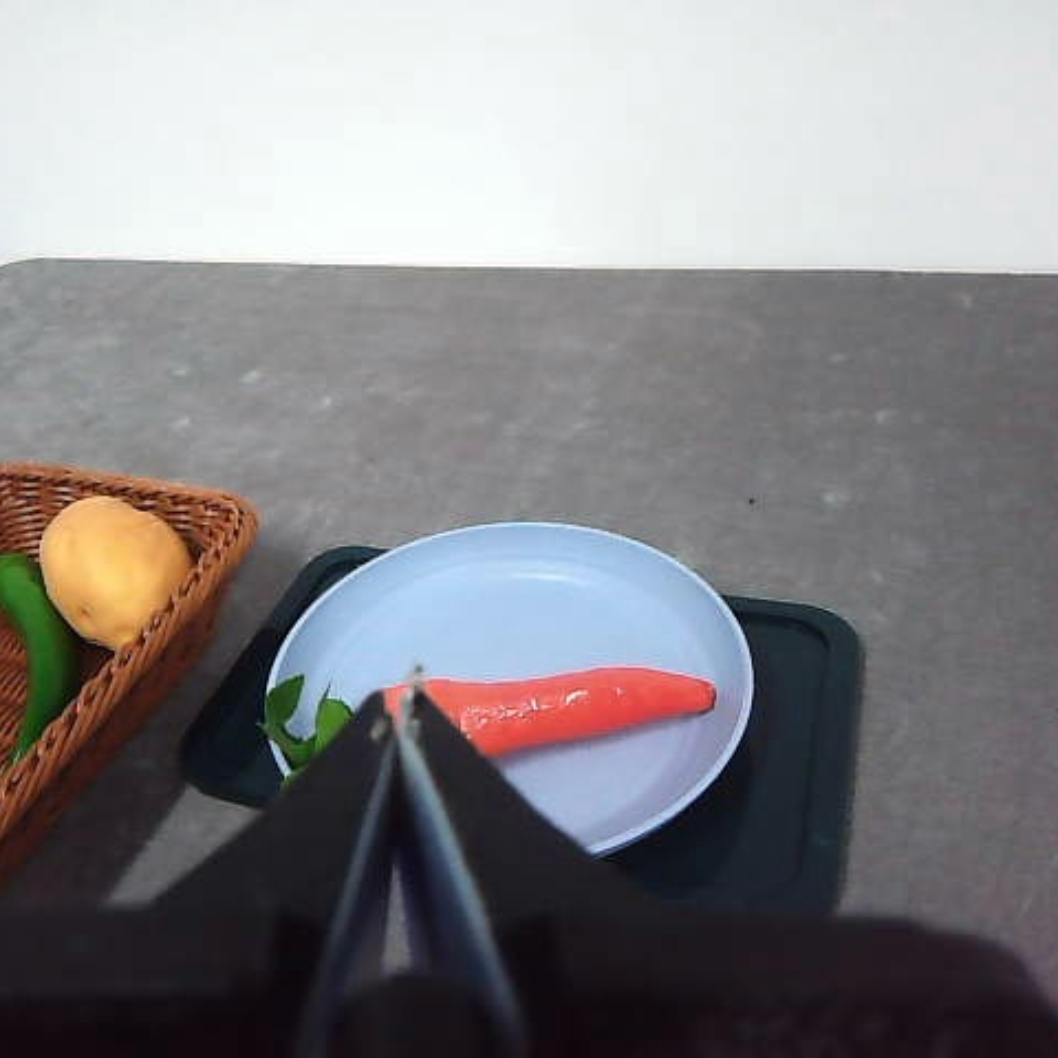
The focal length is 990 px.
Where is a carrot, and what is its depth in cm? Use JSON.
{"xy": [503, 715], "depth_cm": 38.5}
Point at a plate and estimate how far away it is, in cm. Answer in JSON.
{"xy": [508, 600], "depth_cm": 47.0}
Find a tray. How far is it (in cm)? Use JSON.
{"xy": [759, 843], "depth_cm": 35.8}
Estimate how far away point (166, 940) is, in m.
0.056
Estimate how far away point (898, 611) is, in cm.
44.2
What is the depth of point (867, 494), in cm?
50.8
